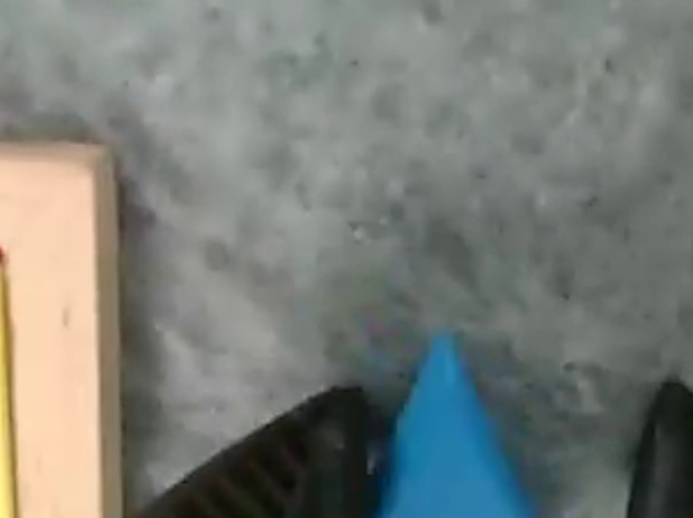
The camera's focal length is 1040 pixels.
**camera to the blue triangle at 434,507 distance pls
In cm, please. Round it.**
About 12 cm.

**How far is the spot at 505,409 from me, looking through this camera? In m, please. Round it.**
Close to 0.12 m.

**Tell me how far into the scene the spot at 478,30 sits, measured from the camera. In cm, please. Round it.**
Approximately 11 cm.

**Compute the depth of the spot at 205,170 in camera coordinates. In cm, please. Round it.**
Looks like 11 cm.

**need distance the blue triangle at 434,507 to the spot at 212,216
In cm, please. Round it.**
It's about 4 cm.

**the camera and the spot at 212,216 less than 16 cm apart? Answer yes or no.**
Yes.

